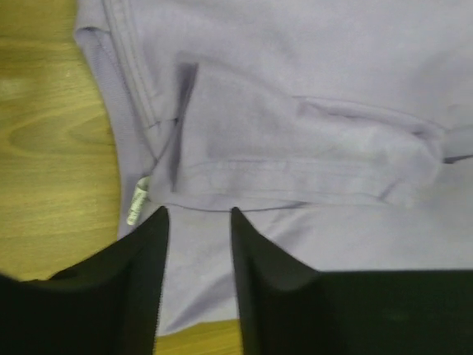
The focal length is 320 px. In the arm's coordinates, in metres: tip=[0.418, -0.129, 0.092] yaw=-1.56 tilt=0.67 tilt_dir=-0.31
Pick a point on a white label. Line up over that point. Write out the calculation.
White label: at (140, 191)
Going straight down, the gripper lands at: (179, 179)
Offset right in the picture: about -0.025 m
Offset up in the picture: about -0.009 m
Picture right, in the arm's axes = (cos(yaw), sin(yaw)) = (cos(-1.56), sin(-1.56)) = (0.011, -1.000)
Picture up, in the arm's axes = (-sin(yaw), cos(yaw)) = (1.000, 0.011)
Move = offset right * picture right + offset up * picture up = -0.025 * (0.011, -1.000) + (-0.009) * (1.000, 0.011) = (-0.009, 0.025) m
Target = tip + move = (0.418, -0.129) + (-0.009, 0.025) = (0.409, -0.104) m
Length of the move = sqrt((-0.009)^2 + 0.025^2) = 0.027 m
Lined up to begin with (within 0.02 m)? 0.027 >= 0.02, so no
